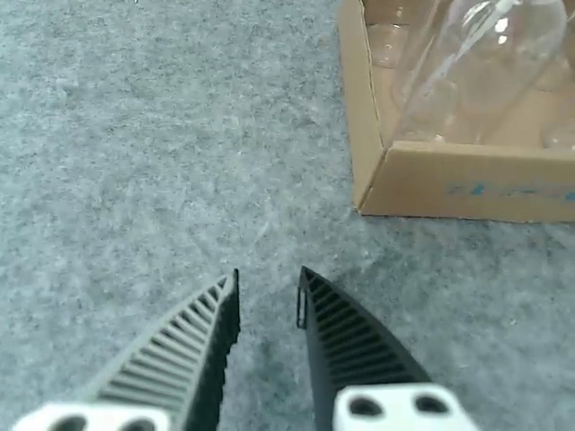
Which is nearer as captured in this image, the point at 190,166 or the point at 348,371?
the point at 348,371

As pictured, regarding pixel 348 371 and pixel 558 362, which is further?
pixel 558 362

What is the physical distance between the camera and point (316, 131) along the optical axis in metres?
0.195

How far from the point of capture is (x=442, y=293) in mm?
168

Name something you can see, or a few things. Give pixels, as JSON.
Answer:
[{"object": "clear bottle", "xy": [476, 63]}]

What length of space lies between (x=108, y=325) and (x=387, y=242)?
117mm

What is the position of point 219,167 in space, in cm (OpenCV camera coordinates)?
(-2.7, -2.2, 18.3)

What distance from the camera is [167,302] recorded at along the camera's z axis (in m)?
0.158

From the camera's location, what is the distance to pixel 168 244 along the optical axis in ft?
0.549

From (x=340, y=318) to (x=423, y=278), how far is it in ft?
0.241

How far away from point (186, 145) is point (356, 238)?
0.284 feet

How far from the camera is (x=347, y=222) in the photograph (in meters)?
0.178

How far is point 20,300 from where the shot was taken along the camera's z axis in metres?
0.156

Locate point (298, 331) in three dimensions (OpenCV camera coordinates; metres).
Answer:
(0.008, 0.045, 0.159)

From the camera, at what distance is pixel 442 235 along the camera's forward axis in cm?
17.8

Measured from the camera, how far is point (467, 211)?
0.578 feet

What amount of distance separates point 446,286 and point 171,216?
11.8 centimetres
